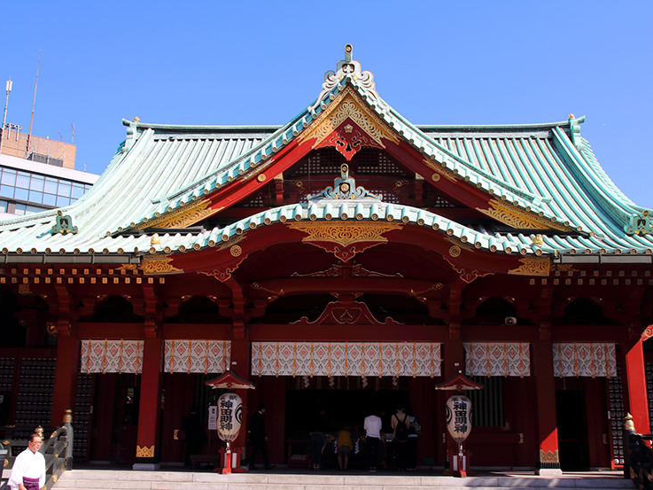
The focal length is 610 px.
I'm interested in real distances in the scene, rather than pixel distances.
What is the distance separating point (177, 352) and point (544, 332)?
670 centimetres

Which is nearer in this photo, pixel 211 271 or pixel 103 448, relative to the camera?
pixel 211 271

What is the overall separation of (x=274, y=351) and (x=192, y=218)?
2892 mm

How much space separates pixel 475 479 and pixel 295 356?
12.2ft

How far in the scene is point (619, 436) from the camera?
11627 mm

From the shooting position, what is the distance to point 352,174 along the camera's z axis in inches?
483

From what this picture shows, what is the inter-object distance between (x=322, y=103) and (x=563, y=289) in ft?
18.1

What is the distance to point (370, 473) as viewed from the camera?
34.9 ft

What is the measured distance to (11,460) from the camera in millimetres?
9364

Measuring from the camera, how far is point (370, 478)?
31.3 ft

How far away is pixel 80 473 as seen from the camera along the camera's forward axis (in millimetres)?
9821

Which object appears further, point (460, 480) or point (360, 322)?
point (360, 322)

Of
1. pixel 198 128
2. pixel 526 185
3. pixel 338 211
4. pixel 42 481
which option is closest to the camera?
pixel 42 481

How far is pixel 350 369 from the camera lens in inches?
436

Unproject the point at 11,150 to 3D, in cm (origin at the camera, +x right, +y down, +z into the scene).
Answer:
(-2603, -783, 5074)

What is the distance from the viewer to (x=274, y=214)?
952cm

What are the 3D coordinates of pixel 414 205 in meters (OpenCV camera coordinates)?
(1.72, -0.78, 11.96)

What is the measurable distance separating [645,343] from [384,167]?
6.61 meters

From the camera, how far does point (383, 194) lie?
12033mm

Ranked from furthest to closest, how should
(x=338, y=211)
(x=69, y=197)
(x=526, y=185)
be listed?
(x=69, y=197) > (x=526, y=185) > (x=338, y=211)

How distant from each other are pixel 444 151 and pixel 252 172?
385 cm

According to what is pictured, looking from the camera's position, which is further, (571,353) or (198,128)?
(198,128)

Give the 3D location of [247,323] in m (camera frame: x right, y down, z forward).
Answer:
(-1.45, 1.45, 11.27)
